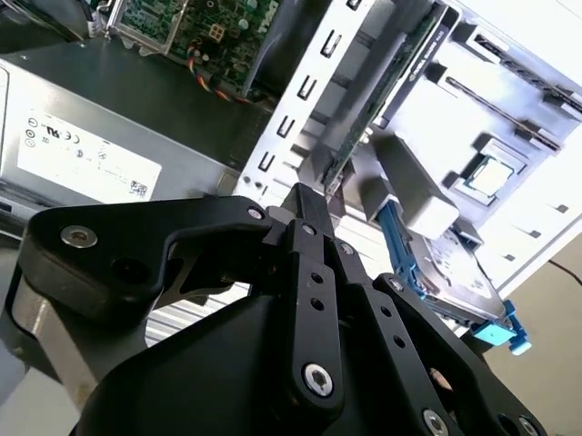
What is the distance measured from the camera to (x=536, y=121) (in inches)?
13.59

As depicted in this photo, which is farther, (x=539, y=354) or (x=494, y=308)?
(x=539, y=354)

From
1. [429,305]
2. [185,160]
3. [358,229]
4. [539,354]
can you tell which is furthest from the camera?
[539,354]

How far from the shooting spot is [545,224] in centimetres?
41.6

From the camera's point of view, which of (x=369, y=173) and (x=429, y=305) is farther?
(x=369, y=173)

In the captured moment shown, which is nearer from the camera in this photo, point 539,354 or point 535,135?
point 535,135

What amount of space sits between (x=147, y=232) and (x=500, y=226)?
0.436 meters

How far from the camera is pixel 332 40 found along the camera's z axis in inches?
6.38

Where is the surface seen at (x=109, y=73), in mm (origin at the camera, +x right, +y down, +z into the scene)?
(-118, -94, 233)

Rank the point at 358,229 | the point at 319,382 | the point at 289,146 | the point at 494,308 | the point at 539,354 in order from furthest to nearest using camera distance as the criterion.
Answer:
the point at 539,354 → the point at 358,229 → the point at 494,308 → the point at 289,146 → the point at 319,382

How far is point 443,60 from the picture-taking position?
12.45 inches

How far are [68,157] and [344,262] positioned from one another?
183 millimetres

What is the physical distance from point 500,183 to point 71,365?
40.3 centimetres

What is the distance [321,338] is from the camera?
0.235 feet

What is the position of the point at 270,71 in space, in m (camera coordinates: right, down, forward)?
(-0.010, -0.076, 0.186)

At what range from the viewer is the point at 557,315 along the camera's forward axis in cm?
161.3

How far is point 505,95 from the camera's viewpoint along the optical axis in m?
0.333

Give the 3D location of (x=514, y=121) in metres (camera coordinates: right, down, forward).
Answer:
(0.214, -0.092, 0.340)

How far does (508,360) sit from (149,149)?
2.086 meters

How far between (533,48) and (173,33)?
0.311 m

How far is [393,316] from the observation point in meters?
0.093

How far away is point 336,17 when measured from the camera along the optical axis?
0.157 meters

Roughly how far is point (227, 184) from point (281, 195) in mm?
181
